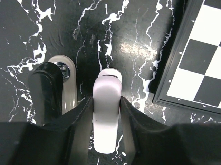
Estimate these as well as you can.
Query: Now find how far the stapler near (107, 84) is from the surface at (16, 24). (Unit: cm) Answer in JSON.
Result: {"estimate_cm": 14}
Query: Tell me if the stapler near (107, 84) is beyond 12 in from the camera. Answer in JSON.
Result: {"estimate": false}
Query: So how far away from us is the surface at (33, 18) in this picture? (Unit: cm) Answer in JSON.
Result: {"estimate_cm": 17}
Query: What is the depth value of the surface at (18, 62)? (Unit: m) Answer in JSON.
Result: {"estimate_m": 0.18}
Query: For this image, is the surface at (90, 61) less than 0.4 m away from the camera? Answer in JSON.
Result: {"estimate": true}
